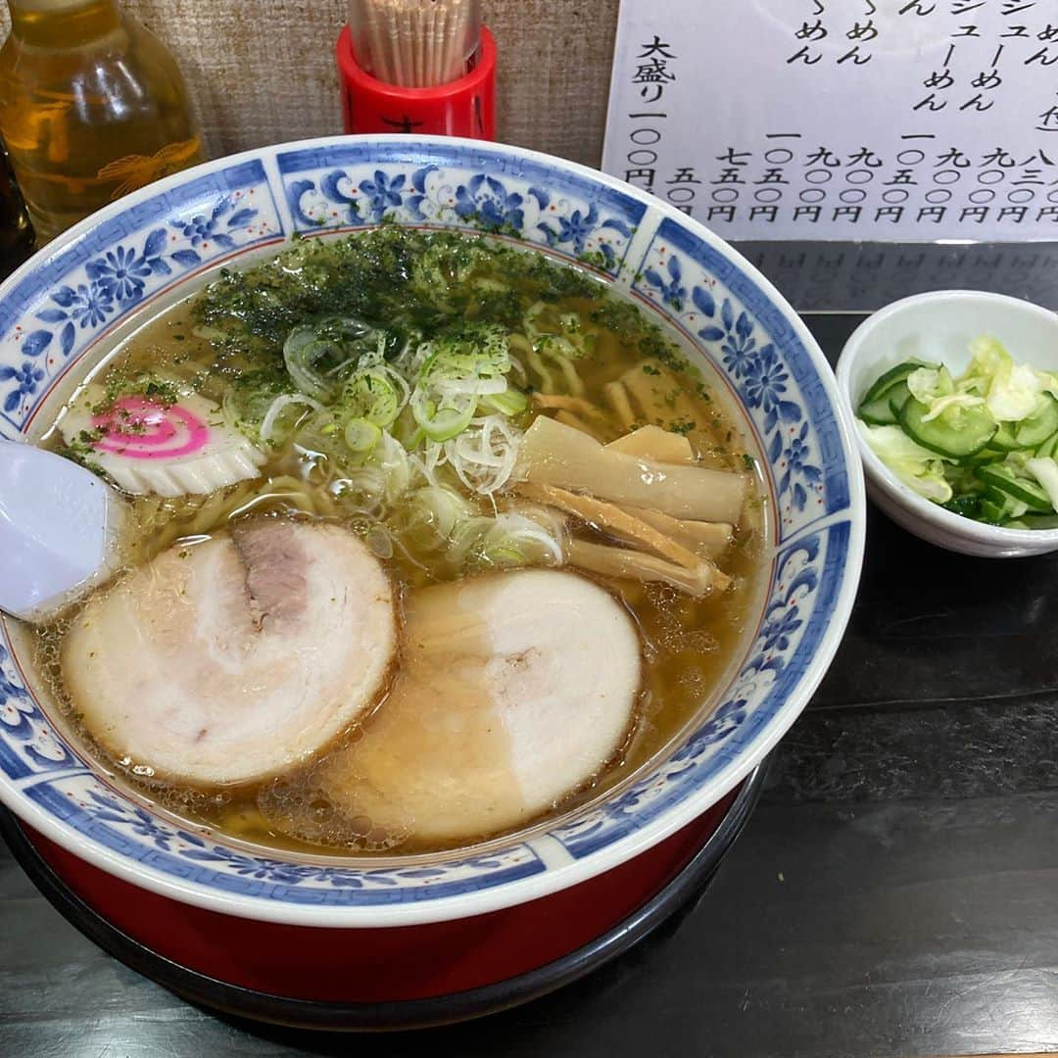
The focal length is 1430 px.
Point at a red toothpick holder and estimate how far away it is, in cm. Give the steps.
Position in the image: (420, 103)
Edges: (342, 94), (494, 103)
Apparent size = √((494 - 342)² + (103 - 94)²) = 152 px
Physical size ≈ 4.3 cm
Depth = focal length × physical size / apparent size = 1430 × 4.3 / 152 = 40.5 cm
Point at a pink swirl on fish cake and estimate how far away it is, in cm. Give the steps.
Position in the image: (149, 430)
Edges: (92, 424), (209, 434)
Apparent size = √((209 - 92)² + (434 - 424)²) = 117 px
Physical size ≈ 3.1 cm
Depth = focal length × physical size / apparent size = 1430 × 3.1 / 117 = 37.9 cm
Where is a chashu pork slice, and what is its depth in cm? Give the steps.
Position in the image: (233, 651)
Edges: (74, 705), (392, 595)
Apparent size = √((392 - 74)² + (705 - 595)²) = 336 px
Physical size ≈ 8.3 cm
Depth = focal length × physical size / apparent size = 1430 × 8.3 / 336 = 35.3 cm
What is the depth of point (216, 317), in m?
0.406
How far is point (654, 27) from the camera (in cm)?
39.2
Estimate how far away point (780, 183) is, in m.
0.441
